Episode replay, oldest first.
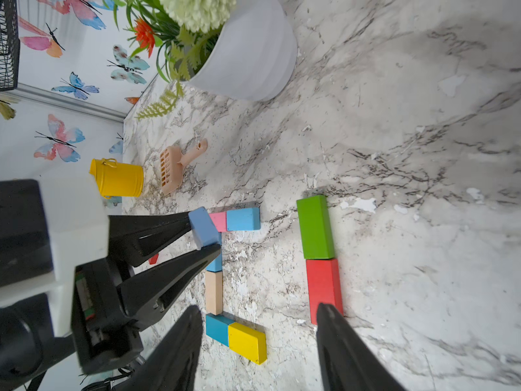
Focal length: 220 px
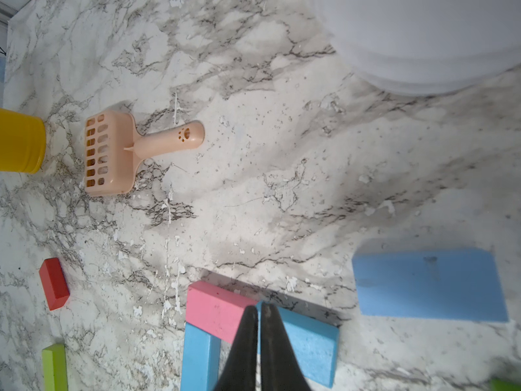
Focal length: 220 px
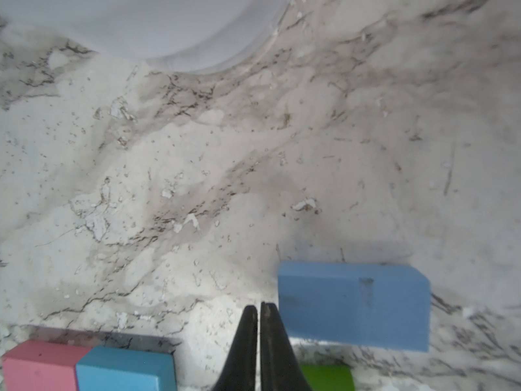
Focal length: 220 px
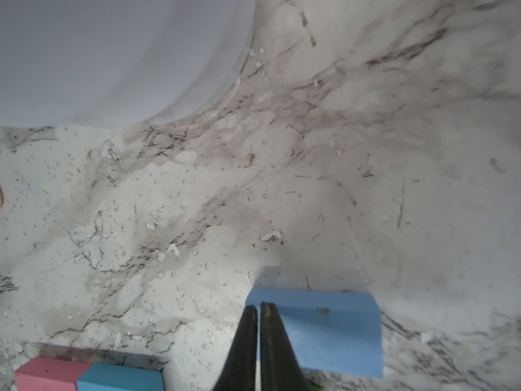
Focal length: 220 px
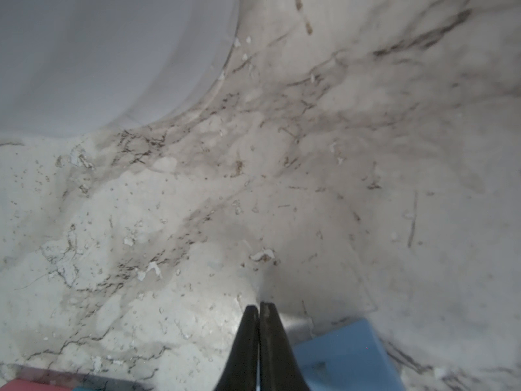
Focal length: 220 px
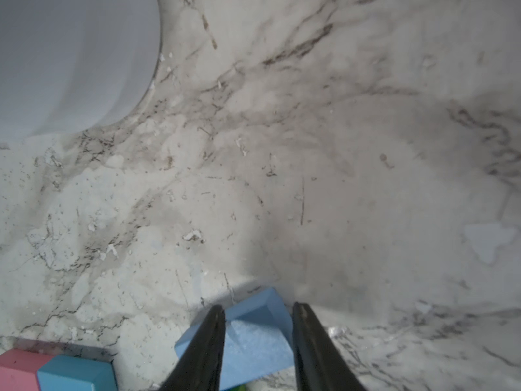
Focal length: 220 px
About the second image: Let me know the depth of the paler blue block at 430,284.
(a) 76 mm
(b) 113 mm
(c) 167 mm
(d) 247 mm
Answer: b
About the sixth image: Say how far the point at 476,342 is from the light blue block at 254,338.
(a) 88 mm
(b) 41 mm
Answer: a
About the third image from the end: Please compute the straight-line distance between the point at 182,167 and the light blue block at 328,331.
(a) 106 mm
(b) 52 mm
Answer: a
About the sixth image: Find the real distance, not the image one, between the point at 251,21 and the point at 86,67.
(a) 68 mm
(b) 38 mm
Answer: a
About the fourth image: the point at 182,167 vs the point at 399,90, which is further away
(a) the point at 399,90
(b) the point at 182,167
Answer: b
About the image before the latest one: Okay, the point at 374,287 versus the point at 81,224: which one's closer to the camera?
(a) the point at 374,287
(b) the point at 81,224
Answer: a
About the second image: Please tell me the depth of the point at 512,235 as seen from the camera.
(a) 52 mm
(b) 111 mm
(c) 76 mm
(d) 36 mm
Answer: b
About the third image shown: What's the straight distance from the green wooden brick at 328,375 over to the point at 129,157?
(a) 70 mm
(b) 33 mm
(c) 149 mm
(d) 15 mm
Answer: c
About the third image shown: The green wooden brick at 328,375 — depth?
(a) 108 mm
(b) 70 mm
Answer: a
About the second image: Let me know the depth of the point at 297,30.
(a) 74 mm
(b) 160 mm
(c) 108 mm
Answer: b
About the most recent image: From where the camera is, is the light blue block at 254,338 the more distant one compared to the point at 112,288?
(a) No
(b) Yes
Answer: a
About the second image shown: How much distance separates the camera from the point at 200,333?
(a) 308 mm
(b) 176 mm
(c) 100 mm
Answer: b
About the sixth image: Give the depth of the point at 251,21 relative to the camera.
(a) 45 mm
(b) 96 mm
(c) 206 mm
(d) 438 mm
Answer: b
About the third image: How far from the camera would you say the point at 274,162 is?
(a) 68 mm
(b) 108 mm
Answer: b
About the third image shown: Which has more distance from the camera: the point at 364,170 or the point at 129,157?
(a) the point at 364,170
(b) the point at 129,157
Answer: b
